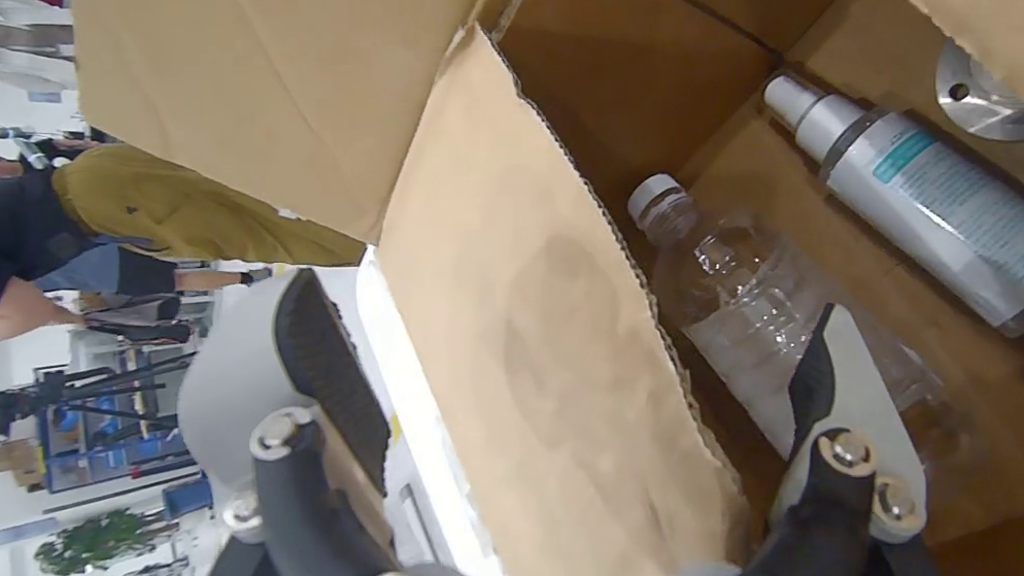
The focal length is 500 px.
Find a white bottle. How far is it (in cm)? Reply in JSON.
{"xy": [978, 235], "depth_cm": 16.5}
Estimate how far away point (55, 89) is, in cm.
321.4
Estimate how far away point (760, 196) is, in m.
0.256
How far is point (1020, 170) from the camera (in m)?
0.182
